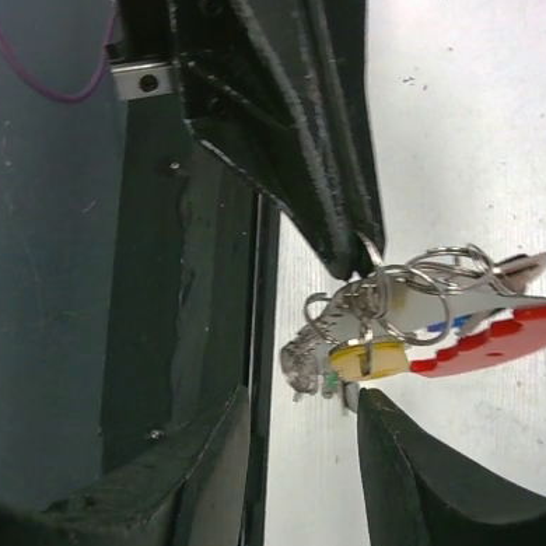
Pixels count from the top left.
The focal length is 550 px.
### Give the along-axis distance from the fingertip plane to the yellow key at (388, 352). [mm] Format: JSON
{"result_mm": 8}

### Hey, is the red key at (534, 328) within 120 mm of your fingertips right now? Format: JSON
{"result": true}

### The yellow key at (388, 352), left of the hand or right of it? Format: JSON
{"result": "right"}

